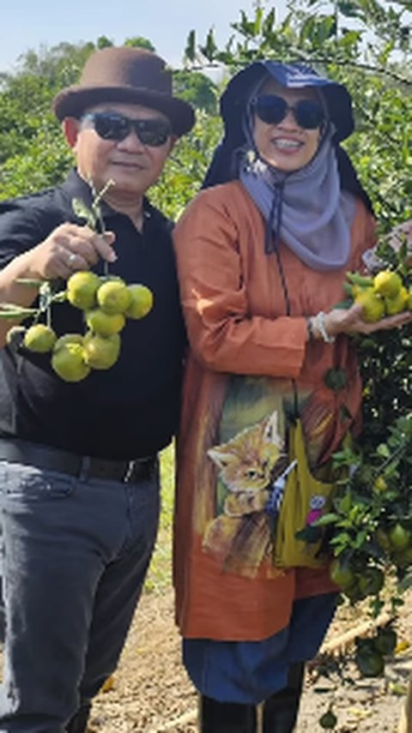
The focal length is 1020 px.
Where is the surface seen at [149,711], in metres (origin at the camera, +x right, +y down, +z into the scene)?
(-0.17, 1.05, 3.08)

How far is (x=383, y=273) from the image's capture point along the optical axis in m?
1.93

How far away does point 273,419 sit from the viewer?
7.07ft

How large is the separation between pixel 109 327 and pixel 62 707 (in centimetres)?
100

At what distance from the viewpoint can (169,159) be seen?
2.57 metres

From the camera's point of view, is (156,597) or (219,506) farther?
(156,597)

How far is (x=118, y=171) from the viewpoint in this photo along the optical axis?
2.14 m

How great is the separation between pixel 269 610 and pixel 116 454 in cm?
49

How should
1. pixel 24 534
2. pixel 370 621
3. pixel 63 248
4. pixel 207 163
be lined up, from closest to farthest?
pixel 63 248 → pixel 24 534 → pixel 207 163 → pixel 370 621

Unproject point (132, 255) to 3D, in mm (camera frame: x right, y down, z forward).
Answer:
(-154, -233, 2143)

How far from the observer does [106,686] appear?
10.5 feet

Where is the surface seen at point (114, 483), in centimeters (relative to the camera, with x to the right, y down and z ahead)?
(-19, 24, 214)

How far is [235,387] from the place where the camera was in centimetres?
216

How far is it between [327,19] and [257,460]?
90 cm

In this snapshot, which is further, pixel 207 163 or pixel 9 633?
pixel 207 163

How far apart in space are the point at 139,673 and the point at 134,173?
1794 millimetres

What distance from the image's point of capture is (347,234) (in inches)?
86.9

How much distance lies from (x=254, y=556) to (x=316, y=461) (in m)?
0.25

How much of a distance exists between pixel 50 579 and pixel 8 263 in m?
0.65

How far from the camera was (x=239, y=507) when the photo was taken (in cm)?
218

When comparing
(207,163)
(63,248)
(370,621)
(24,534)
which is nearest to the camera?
(63,248)

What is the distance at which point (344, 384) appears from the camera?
2164 mm

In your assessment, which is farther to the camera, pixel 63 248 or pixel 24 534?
pixel 24 534
